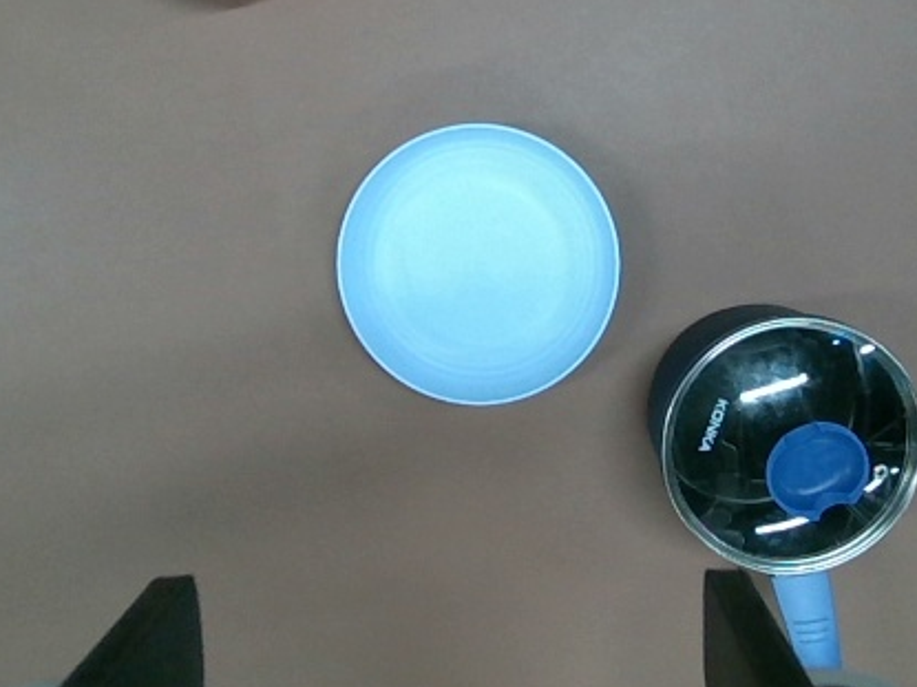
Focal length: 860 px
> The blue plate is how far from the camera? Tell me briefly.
62.6cm, roughly.
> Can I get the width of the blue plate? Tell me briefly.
Best guess: 20.3cm.
